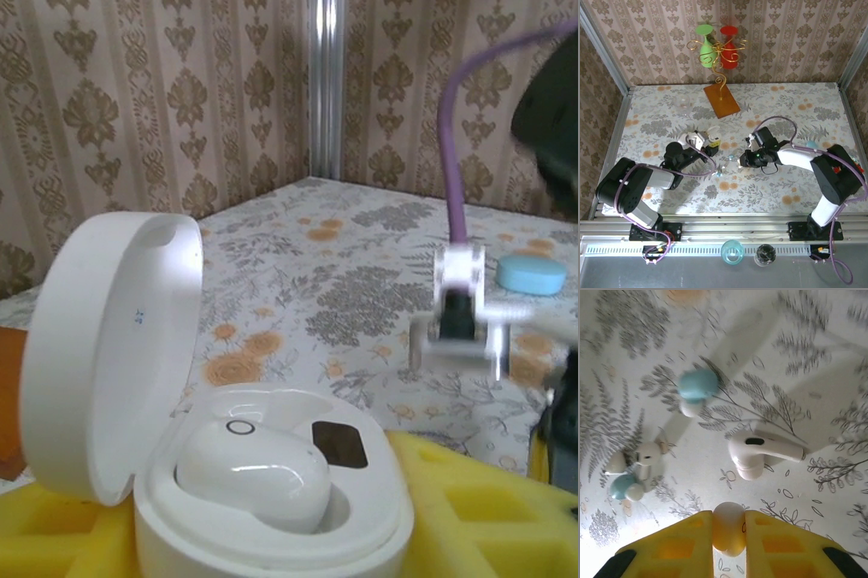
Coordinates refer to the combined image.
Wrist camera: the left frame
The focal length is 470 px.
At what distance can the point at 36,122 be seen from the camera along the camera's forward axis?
0.46 m

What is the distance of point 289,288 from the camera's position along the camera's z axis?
47.5 centimetres

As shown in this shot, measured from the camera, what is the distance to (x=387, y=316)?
42.8 cm

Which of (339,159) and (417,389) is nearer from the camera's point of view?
(417,389)

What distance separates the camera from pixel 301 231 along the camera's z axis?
610 millimetres

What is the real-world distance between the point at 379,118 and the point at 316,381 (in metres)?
0.57

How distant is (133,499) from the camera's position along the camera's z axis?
6.4 cm

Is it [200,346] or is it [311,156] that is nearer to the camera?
[200,346]

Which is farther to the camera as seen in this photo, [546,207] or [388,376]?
[546,207]

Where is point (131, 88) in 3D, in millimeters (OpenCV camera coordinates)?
(-184, -235, 538)

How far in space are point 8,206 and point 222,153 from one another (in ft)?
1.01

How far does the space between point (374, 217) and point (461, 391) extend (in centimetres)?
35.5

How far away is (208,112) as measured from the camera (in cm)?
63.8

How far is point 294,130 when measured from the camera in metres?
0.79

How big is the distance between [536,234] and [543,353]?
259 mm

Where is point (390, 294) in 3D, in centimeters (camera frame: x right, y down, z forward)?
(9.8, 0.5, 46.1)

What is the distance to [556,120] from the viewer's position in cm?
16.6
